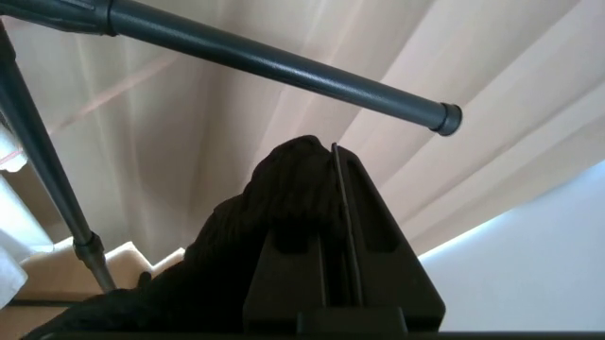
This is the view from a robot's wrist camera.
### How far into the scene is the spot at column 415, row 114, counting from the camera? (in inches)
7.7 inches

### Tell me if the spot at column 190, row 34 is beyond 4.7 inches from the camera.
yes

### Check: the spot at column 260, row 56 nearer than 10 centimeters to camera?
no

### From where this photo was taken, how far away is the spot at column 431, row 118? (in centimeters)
19.9 centimeters

